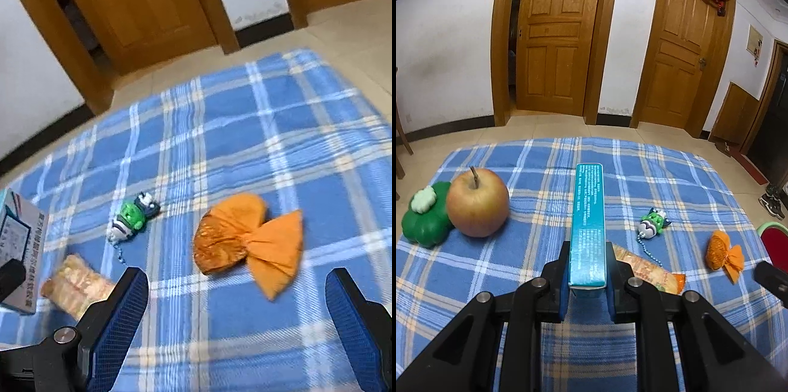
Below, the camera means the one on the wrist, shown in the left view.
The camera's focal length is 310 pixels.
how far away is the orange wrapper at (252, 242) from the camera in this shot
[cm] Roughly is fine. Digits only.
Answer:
18
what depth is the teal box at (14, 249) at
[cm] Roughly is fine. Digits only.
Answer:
21
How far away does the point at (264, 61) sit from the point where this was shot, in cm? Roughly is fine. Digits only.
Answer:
33
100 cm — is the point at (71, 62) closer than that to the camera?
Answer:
no
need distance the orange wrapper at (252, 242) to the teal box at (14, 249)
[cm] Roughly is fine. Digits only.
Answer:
18
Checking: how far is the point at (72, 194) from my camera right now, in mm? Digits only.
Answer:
332
